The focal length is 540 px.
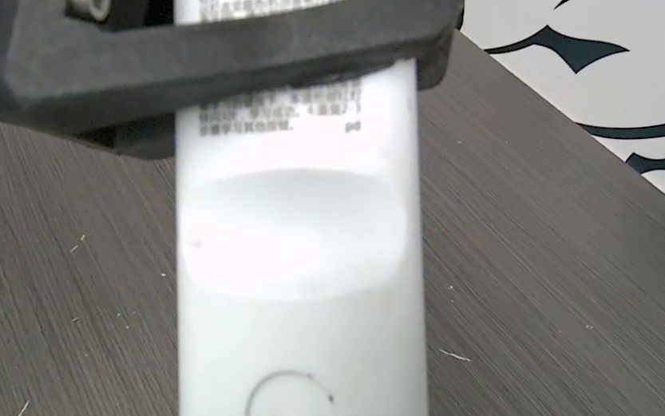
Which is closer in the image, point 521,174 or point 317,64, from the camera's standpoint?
point 317,64

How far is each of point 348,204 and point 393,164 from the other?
0.011m

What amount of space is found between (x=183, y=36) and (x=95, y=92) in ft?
0.057

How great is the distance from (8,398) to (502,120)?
521mm

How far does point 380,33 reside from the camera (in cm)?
9.3

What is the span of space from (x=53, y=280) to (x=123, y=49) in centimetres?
33.1

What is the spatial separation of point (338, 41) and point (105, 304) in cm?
32.8

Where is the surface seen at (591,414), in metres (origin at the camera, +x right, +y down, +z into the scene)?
(0.179, 0.135, 0.402)

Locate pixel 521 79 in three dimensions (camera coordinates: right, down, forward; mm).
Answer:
(237, -155, 702)

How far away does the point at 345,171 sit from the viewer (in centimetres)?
9.9

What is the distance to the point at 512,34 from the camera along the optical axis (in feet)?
2.267

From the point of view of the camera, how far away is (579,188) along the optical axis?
0.560m

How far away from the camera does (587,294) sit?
472mm

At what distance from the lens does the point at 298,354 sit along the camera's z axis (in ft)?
0.323

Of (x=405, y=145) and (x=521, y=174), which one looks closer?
(x=405, y=145)

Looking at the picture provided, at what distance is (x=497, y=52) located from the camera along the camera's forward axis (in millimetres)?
717

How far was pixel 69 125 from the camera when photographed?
0.096m

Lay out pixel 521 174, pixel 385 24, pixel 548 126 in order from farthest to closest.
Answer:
pixel 548 126, pixel 521 174, pixel 385 24

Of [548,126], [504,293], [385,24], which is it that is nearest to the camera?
[385,24]

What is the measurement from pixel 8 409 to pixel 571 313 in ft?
1.354

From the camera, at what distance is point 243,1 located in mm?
101

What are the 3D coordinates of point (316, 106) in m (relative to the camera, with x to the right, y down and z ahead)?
(-0.004, -0.018, 0.100)

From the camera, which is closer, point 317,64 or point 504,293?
point 317,64
